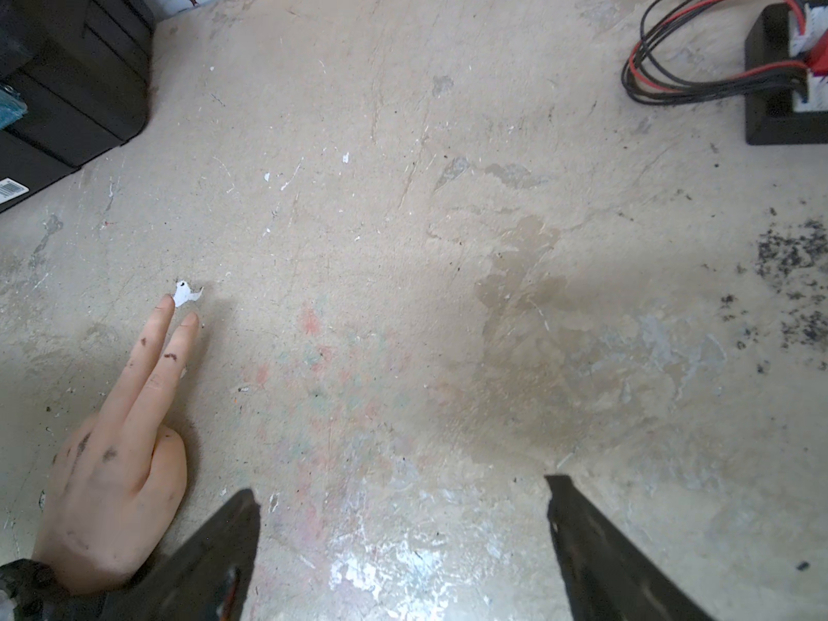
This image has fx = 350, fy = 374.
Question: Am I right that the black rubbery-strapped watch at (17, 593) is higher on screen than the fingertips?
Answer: No.

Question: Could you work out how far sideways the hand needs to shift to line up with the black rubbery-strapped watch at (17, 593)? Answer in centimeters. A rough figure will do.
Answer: Around 20 cm to the left.

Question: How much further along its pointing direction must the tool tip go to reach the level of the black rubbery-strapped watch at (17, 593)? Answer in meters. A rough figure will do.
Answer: 0.03 m forward.

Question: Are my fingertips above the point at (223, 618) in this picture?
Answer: Yes.

